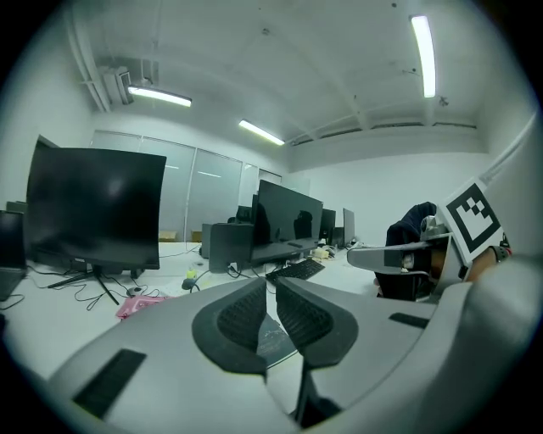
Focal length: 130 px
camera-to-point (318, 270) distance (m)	0.74
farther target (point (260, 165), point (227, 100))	point (260, 165)
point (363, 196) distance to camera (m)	2.68
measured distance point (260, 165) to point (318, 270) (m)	3.72
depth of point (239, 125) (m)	3.28
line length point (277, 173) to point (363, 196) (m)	2.78
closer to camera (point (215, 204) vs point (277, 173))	point (215, 204)
